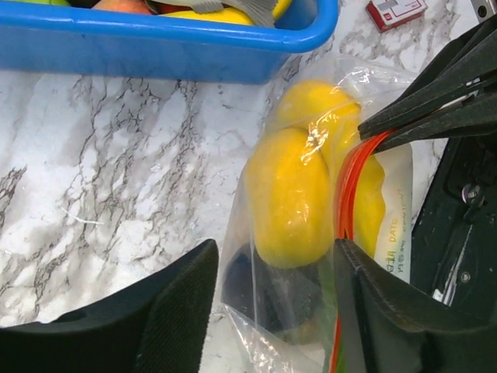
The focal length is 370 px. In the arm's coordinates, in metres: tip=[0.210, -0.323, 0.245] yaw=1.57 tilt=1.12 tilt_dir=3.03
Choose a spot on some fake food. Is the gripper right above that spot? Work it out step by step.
Fake food: at (290, 197)
Going straight down, the gripper lands at: (252, 259)
Gap right in the picture ≈ 0.017 m
Gap up in the picture ≈ 0.032 m
Picture right, in the arm's axes = (cos(yaw), sin(yaw)) = (cos(1.57), sin(1.57)) = (0.001, 1.000)
Picture up, in the arm's axes = (-sin(yaw), cos(yaw)) = (-1.000, 0.001)
Move = gap right × picture right + gap up × picture up = 0.017 × (0.001, 1.000) + 0.032 × (-1.000, 0.001) = (-0.032, 0.017) m
Goal = tip + move = (0.210, -0.323) + (-0.032, 0.017) = (0.178, -0.306) m
Distance to move = √((-0.032)² + 0.017²) = 0.036 m
Lined up (within 0.02 m)? 0.036 ≥ 0.02, so no
